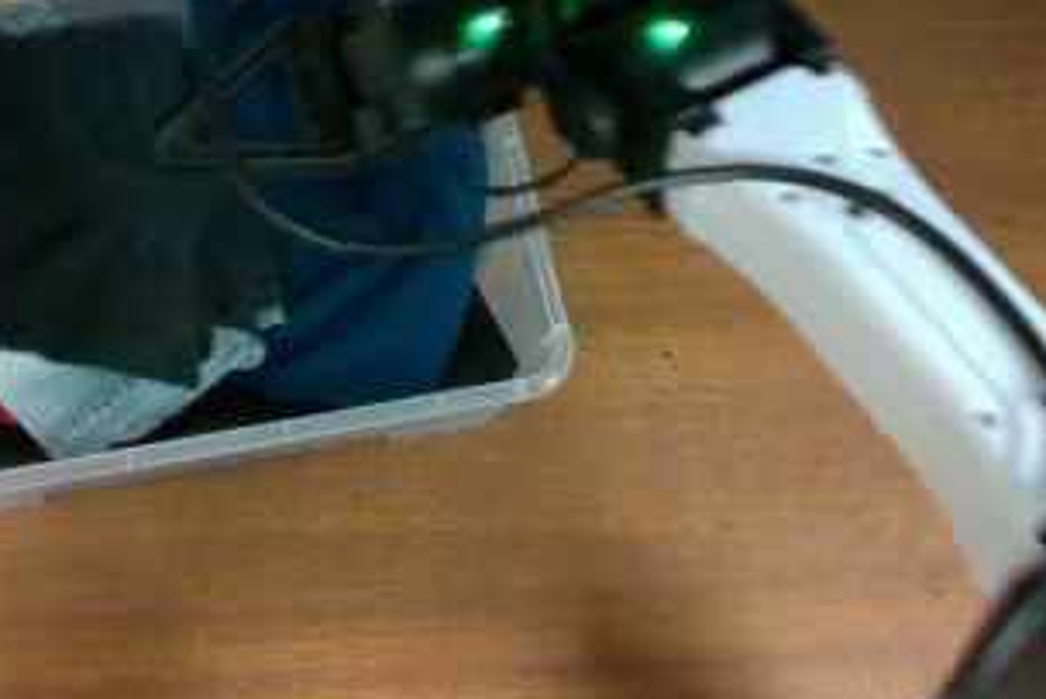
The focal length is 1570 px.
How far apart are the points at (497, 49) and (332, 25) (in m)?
0.064
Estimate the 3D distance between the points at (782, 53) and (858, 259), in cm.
8.5
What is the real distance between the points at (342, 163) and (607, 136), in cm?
10.6
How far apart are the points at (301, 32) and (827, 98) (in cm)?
19.7
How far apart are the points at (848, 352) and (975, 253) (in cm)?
5.0
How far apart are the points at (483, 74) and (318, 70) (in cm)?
6.4
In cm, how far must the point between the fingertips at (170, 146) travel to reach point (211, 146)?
1.8
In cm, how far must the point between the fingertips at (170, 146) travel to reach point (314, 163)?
6.0
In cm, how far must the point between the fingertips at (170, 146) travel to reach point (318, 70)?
6.6
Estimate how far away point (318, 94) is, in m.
0.617
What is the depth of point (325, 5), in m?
0.610
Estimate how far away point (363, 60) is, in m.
0.626
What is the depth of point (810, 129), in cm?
51.9
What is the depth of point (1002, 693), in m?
0.452
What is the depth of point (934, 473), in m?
0.482
